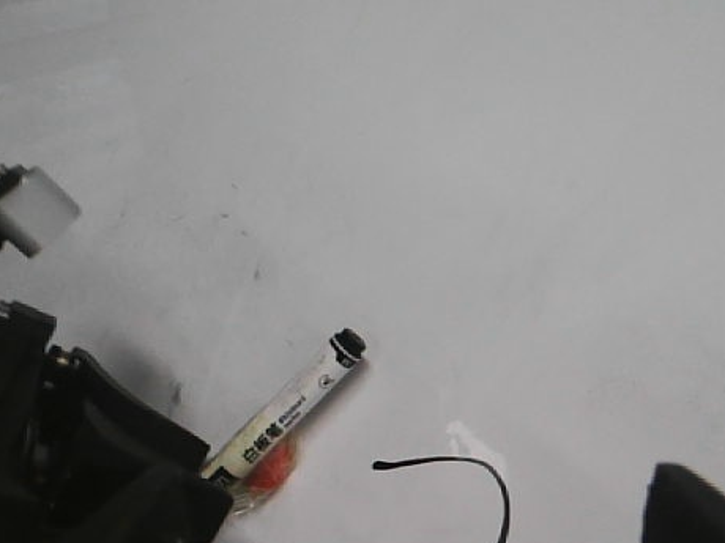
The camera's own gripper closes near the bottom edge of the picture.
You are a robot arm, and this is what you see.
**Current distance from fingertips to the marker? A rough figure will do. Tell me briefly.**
The fingertips are 9 inches from the marker.

